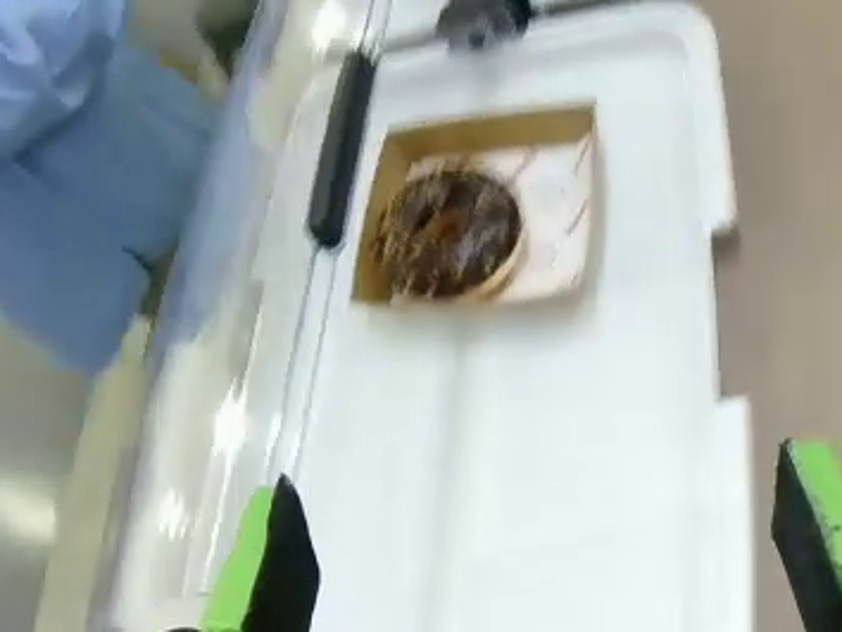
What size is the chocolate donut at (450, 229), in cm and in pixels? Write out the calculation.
Physical size ~ 9.0 cm
Edges: (376, 232), (522, 232)
Size in the image = 522 - 376 = 146 px
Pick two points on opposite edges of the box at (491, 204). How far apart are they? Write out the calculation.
Physical size ~ 14.6 cm
Edges: (367, 204), (595, 204)
Size in the image = 595 - 367 = 228 px
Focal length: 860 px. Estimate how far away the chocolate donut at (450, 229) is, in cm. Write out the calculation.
Distance from the camera = focal length * physical size / size in the image = 860 * 9.0 / 146 = 53.0 cm
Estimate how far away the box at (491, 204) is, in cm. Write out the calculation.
Distance from the camera = focal length * physical size / size in the image = 860 * 14.6 / 228 = 55.1 cm
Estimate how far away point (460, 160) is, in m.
0.560
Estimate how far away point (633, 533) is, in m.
0.397
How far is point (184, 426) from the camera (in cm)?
30.0
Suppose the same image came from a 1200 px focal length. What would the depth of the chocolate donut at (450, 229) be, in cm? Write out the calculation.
Distance from the camera = focal length * physical size / size in the image = 1200 * 9.0 / 146 = 74.0 cm
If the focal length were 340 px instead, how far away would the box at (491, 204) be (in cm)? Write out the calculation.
Distance from the camera = focal length * physical size / size in the image = 340 * 14.6 / 228 = 21.8 cm
